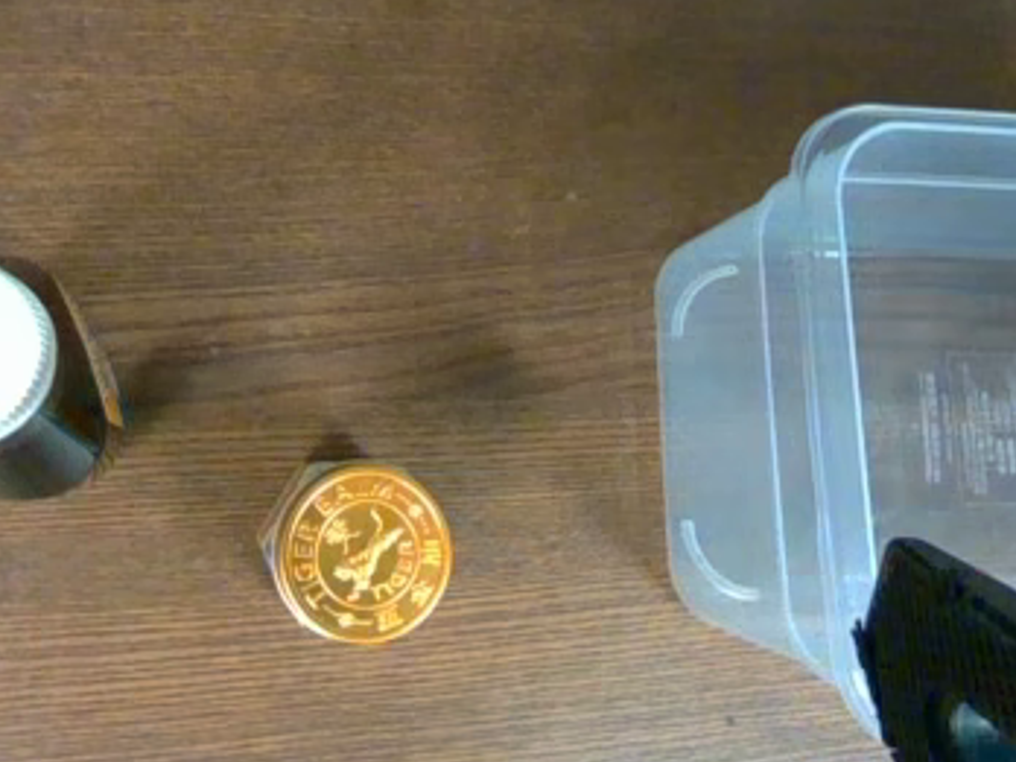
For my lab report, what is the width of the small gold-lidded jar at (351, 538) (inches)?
1.6 in.
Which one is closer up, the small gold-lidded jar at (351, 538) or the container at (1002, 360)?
The small gold-lidded jar.
